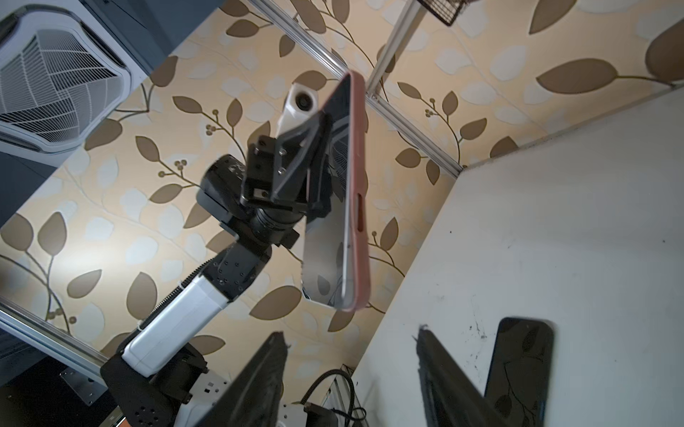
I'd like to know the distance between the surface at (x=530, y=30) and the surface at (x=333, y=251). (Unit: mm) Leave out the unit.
559
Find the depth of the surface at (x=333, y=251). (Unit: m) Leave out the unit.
0.157
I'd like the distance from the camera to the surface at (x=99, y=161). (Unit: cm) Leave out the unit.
64.6
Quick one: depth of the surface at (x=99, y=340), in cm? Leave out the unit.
61.1
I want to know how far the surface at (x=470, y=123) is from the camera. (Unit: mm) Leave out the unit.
694
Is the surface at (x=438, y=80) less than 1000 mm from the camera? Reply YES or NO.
YES
